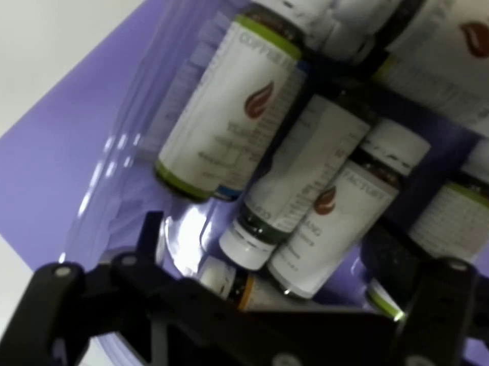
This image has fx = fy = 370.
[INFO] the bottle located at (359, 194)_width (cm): 2
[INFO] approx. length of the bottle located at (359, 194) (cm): 8
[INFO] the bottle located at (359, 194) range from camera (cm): 14
